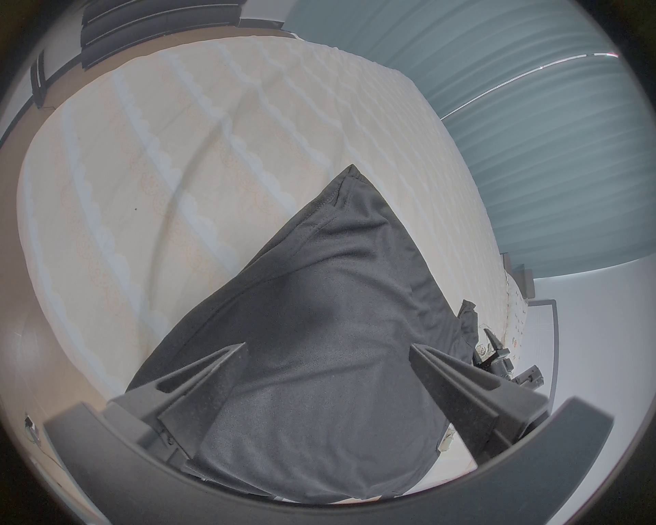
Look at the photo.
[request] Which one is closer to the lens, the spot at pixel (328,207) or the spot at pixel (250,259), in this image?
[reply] the spot at pixel (250,259)
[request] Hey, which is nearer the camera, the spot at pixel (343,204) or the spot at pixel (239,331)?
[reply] the spot at pixel (239,331)
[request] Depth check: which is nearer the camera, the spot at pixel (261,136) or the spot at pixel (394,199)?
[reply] the spot at pixel (261,136)
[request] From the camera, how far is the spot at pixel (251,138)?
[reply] ~0.153 meters
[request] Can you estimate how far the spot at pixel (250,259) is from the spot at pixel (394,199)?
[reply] ~0.233 meters
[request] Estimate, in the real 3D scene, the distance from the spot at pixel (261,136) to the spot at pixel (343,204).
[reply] ~0.118 meters
